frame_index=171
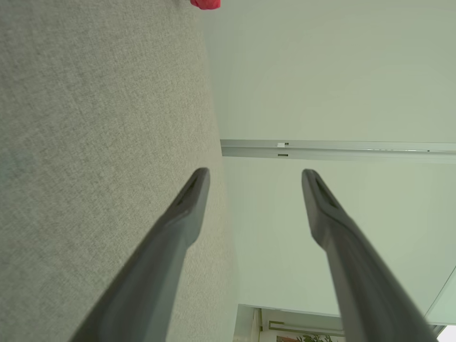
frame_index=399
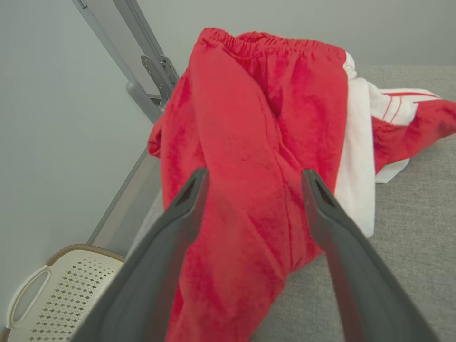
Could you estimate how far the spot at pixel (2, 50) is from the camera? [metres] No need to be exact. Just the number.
0.38

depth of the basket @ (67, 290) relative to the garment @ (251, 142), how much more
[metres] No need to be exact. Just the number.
0.35

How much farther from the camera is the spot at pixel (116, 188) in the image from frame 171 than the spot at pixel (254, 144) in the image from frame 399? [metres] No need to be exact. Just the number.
0.06

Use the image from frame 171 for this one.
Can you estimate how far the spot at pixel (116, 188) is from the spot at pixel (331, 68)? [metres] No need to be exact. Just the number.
0.61

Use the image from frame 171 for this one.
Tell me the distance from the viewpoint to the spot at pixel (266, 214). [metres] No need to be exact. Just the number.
0.91

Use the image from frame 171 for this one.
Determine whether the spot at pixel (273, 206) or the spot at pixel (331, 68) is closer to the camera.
spot at pixel (331, 68)

